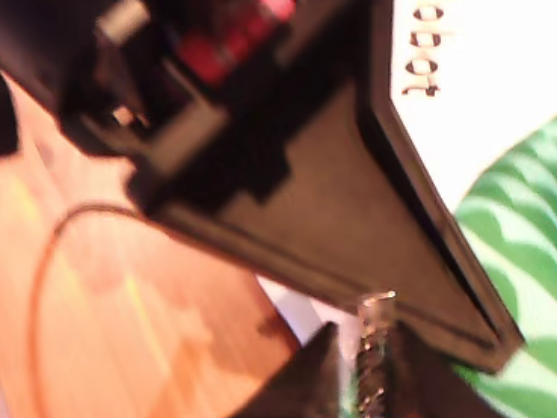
[request] Can you tell me which is farther away, pixel (x=319, y=370) or pixel (x=313, y=270)? Answer in a sentence.
[reply] Pixel (x=313, y=270) is deeper.
[request] Along the viewing direction, how far away is pixel (x=317, y=53)? Give it in centimeters. Tell me briefly.
[reply] Roughly 12.9 centimeters from the viewpoint.
[request] Please compare pixel (x=144, y=95) and pixel (x=56, y=181) and say which is nearer to the camera. Answer in a sentence.
[reply] Pixel (x=144, y=95) is nearer the lens.
[request] Pixel (x=142, y=298): less than 40 centimeters from camera? Reply YES or NO.
[reply] YES
[request] How far back from the lens is pixel (x=553, y=364)? Give it in centimeters. Tell me briefly.
[reply] Looks like 14.7 centimeters.
[request] How far is pixel (x=553, y=364) to pixel (x=56, y=181)? Give it in centimeters. Answer in a sentence.
[reply] They're about 21.4 centimeters apart.
